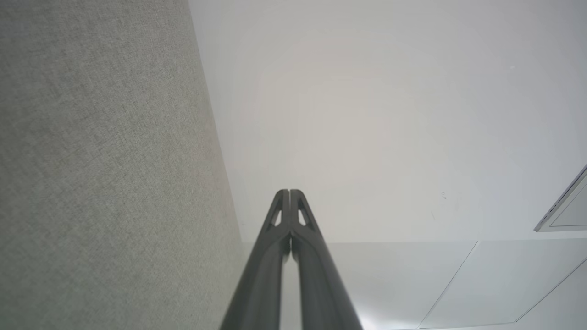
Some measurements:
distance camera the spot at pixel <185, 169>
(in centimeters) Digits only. 26.1
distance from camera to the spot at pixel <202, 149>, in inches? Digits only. 12.5
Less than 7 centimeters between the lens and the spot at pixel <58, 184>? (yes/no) No.
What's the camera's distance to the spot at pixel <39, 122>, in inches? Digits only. 4.5
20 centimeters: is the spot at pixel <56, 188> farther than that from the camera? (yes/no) No.
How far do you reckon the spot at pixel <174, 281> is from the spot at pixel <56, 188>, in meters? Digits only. 0.159
